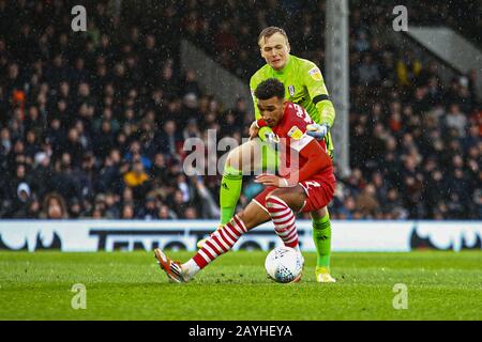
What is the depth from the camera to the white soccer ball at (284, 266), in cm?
1591.4
